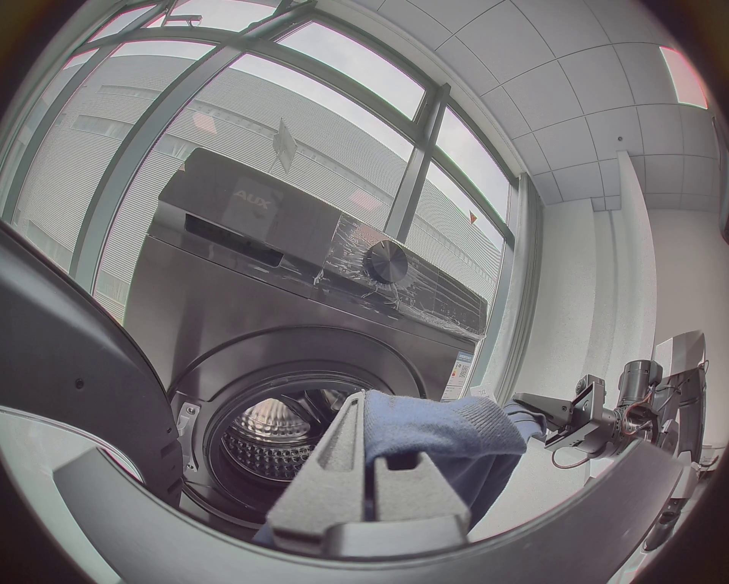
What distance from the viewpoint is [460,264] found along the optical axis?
5.111ft

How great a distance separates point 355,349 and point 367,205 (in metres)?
1.10

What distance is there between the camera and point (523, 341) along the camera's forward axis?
5.450 feet

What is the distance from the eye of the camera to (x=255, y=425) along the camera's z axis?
0.46m

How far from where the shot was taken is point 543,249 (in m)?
1.88

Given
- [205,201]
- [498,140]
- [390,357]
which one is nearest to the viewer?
[205,201]

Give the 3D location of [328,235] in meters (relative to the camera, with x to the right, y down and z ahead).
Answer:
(-0.043, -0.069, 0.235)

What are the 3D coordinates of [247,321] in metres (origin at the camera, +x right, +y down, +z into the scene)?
(-0.134, 0.035, 0.207)

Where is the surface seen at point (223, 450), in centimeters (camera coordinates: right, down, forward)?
(-24.8, 28.3, 24.3)

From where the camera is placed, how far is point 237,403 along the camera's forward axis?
203 millimetres

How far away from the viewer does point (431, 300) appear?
311 mm

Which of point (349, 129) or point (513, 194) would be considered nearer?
point (349, 129)

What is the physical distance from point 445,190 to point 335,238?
1.55m

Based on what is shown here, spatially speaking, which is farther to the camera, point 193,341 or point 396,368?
point 396,368

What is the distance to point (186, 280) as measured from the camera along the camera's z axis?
0.17m

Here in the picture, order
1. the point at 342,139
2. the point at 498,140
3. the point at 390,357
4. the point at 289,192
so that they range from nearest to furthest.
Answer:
the point at 289,192 < the point at 390,357 < the point at 342,139 < the point at 498,140

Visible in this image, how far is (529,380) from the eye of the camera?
1.61m

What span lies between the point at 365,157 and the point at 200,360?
1378mm

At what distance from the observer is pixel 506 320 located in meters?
1.58

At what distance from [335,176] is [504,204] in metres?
2.00

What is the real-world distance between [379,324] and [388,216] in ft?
3.55

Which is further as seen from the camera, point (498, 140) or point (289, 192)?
point (498, 140)

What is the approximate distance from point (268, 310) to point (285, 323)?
2.6 centimetres
